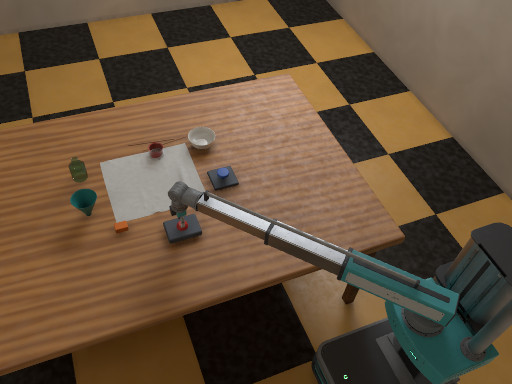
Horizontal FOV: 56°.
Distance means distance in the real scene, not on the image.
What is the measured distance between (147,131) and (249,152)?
55.3 centimetres

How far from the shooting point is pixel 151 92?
3882 mm

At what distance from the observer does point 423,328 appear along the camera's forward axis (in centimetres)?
171.0

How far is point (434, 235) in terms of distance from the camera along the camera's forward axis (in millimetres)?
3137

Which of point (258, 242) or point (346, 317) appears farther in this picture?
point (346, 317)

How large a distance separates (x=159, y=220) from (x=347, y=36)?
320.7 cm

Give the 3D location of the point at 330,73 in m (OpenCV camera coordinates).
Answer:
(0.652, -1.037, 4.206)

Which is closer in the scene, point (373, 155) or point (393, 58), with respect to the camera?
point (373, 155)

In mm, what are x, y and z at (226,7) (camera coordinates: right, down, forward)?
(-295, -1844, 4806)

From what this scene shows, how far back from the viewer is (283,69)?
4.199 m

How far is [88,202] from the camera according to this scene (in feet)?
7.050

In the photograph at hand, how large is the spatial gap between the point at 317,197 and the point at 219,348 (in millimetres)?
974

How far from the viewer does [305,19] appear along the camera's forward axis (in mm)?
4757

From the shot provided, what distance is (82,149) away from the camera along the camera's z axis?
7.945 feet

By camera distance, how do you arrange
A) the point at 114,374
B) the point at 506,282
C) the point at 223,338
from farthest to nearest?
1. the point at 223,338
2. the point at 114,374
3. the point at 506,282

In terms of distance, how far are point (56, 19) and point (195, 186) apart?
9.704 ft

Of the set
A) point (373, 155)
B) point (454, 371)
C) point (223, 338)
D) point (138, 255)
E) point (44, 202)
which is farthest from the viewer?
point (373, 155)

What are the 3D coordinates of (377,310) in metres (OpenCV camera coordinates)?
(0.698, 0.681, 2.763)

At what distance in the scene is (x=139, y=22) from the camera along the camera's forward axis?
178.31 inches

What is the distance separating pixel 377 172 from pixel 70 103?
7.861ft

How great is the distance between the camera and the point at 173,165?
2391 mm

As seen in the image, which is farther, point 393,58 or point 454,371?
point 393,58

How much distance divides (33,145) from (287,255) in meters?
1.394
